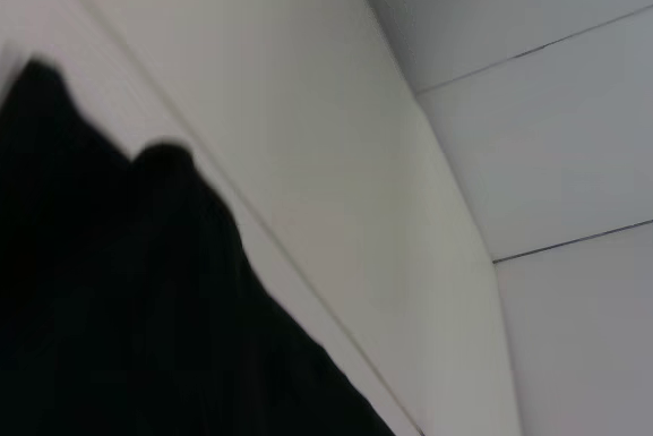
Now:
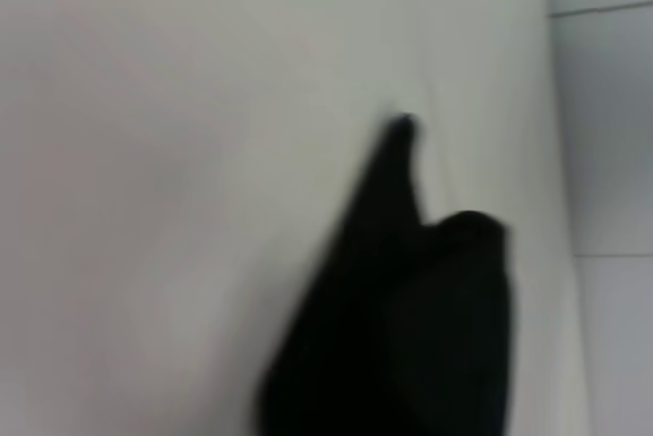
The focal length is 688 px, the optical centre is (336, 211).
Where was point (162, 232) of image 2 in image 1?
out of view
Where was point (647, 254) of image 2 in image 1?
[483, 67]
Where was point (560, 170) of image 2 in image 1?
[370, 13]
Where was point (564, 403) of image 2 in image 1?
[439, 239]
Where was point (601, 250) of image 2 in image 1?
[440, 78]
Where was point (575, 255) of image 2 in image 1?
[418, 91]
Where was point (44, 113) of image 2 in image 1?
out of view
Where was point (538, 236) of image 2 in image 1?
[351, 95]
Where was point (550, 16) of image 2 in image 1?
out of view
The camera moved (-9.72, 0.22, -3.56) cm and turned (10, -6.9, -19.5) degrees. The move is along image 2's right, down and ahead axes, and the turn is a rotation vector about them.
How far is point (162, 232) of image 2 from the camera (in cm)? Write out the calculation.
Match in image 1: out of view, so can't triangulate
Depth ~ 15.7 cm
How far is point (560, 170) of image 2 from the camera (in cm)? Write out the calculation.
Match in image 1: (370, 13)
Lens distortion: small
Without the rotation = (370, 13) rotated by (-10, 6.9, 19.5) degrees = (494, 170)
Parallax in x = 494 - 560 = -66 px
Pixels from centre = 494 - 336 = 158 px
Depth = (focal length * move right - pixels from centre * move ahead) / parallax = (688 * (-9.72) - 158 * (-3.56)) / (-66) = (-6687.36 - (-562.48)) / (-66) = -6124.88 / (-66) = 92.8 cm
